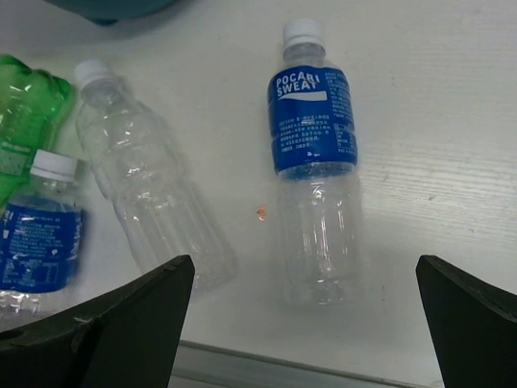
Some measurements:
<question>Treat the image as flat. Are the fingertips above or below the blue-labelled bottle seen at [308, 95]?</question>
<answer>Below</answer>
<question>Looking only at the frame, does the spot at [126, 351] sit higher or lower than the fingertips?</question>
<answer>Lower</answer>
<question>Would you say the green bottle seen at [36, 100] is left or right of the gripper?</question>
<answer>Left</answer>
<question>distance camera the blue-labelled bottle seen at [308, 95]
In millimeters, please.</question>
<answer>251 mm</answer>
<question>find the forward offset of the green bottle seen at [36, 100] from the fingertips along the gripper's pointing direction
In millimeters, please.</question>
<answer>199 mm</answer>
